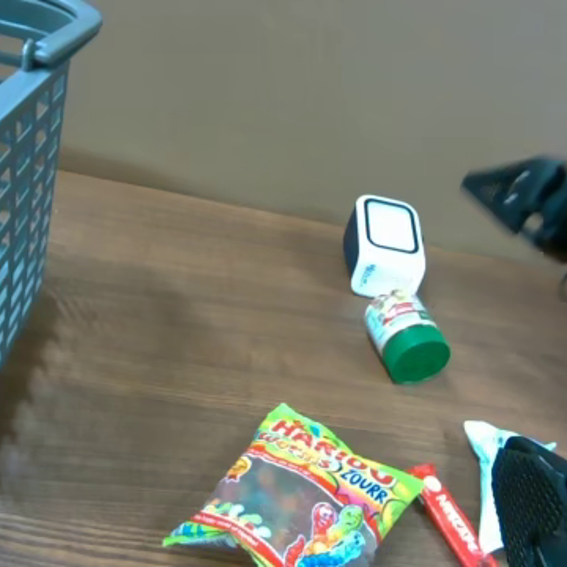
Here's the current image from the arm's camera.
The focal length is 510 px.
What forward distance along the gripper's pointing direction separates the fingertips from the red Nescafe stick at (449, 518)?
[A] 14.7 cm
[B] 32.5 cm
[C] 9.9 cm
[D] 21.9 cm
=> D
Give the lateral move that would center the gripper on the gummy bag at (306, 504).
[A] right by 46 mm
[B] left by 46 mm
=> A
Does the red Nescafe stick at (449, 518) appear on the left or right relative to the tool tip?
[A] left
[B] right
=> B
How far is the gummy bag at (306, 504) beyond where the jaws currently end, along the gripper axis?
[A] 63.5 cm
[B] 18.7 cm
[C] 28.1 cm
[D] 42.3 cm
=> B
